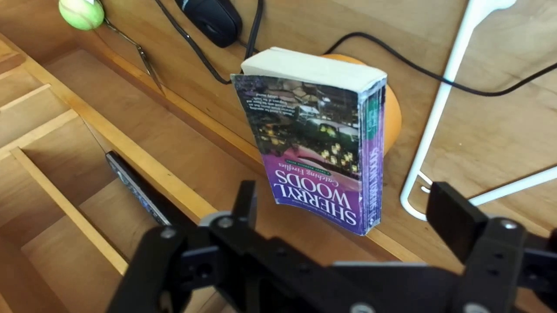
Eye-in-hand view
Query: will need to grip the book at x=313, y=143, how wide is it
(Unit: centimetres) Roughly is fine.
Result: ~11 cm.
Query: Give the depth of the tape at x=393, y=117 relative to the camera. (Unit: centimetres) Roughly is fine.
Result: ~28 cm.
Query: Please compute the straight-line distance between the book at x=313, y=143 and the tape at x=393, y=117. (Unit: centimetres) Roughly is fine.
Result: ~8 cm.
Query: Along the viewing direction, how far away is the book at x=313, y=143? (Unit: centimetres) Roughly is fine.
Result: ~26 cm.
